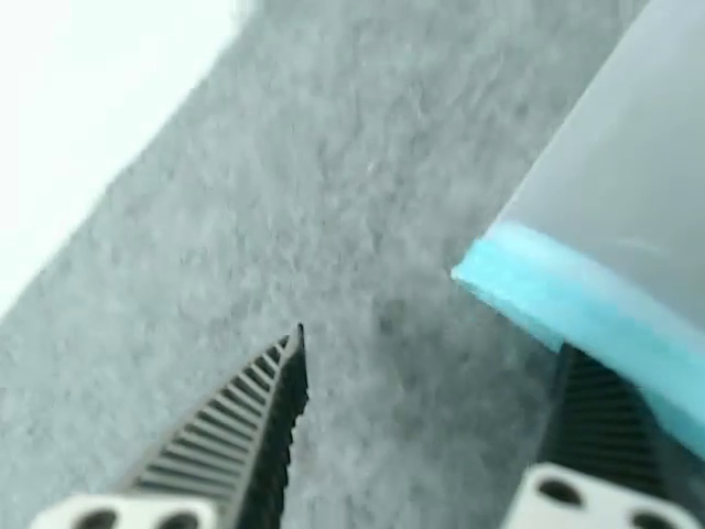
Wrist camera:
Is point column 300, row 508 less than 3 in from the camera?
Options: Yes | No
No

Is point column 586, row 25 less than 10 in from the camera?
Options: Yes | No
Yes

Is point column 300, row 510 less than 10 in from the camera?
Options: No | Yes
Yes

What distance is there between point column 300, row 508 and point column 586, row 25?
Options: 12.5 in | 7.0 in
7.0 in

